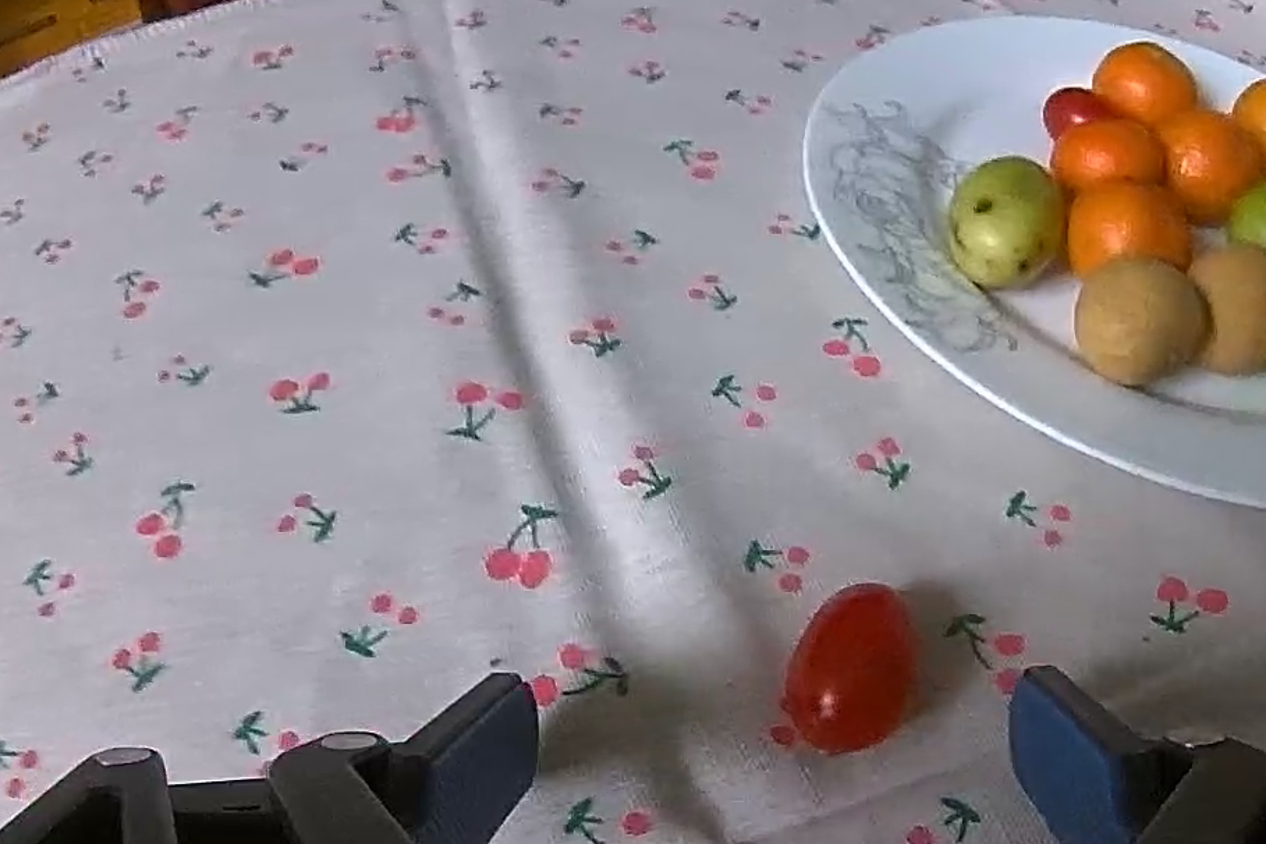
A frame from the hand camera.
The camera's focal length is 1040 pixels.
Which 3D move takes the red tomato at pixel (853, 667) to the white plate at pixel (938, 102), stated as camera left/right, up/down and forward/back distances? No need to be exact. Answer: Right by 3 cm, up by 13 cm, forward by 12 cm
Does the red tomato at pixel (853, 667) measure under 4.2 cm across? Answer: Yes
